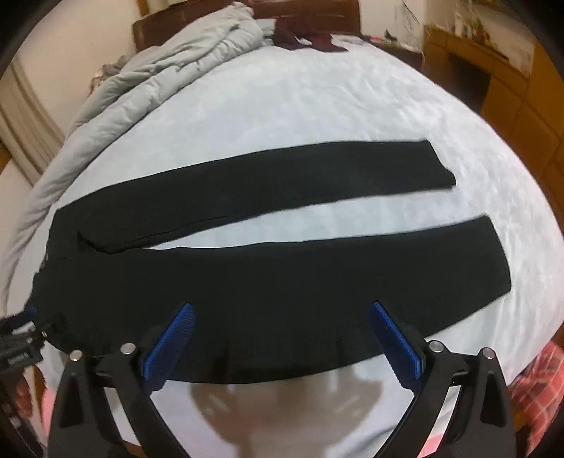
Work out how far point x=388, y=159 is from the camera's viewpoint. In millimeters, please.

272 millimeters

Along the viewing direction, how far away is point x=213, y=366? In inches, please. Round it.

7 inches

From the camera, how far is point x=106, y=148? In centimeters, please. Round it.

42 centimeters

